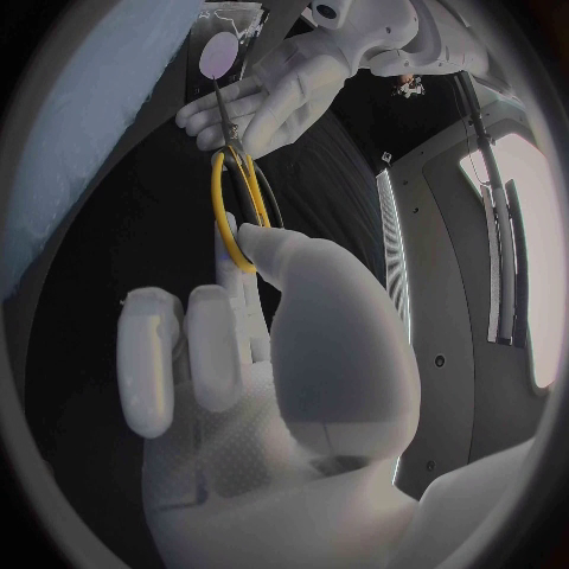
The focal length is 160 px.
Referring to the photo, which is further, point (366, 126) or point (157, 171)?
point (366, 126)

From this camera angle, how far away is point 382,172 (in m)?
2.178

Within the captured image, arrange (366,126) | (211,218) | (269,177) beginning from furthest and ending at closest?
(366,126)
(269,177)
(211,218)

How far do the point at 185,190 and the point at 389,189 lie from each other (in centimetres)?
260.9

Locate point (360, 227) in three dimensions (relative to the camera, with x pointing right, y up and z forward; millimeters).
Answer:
(752, 421, 1344)

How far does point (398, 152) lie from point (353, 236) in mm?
2039

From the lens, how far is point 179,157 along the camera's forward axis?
1.564 feet

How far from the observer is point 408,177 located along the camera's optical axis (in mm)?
1668

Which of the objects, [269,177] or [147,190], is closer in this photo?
[147,190]

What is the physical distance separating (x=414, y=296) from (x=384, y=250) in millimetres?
635

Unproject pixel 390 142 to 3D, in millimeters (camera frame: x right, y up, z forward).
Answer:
(1767, 1803, 1814)

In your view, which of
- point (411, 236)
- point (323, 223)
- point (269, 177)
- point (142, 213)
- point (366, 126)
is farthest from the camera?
point (366, 126)

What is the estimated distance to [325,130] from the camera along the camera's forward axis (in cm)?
137.0

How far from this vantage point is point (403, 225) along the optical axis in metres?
1.539

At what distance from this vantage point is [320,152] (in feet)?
3.804

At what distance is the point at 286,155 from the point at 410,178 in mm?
2047

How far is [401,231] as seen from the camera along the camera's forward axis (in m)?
1.541

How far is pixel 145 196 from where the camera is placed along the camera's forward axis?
39.1 cm

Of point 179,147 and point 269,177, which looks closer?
point 179,147

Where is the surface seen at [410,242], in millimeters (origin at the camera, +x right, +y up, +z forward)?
(1442, 363, 1398)

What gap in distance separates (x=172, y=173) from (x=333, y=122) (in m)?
2.145

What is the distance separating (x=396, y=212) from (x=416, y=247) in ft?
1.878

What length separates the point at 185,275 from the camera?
1.473 ft
